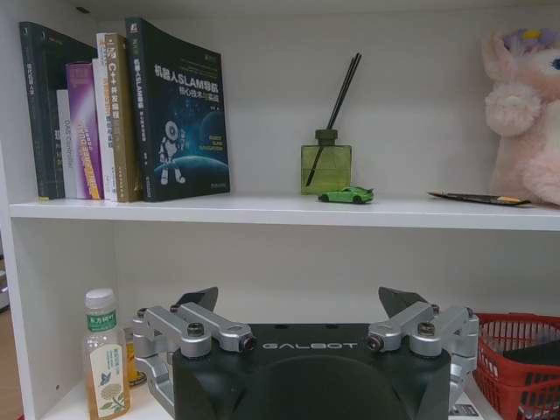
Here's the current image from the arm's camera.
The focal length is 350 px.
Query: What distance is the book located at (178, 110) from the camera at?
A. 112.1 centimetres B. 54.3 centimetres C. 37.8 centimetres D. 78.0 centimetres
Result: B
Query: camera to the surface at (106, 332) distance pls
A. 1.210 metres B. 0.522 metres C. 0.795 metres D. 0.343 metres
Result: B
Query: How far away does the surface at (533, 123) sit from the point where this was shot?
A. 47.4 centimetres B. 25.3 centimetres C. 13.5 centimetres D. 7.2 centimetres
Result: A
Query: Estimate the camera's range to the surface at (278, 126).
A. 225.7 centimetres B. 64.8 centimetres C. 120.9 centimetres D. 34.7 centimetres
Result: B
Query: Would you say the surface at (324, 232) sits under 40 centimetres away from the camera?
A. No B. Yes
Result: A
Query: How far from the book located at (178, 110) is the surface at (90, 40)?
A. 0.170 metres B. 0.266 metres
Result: B
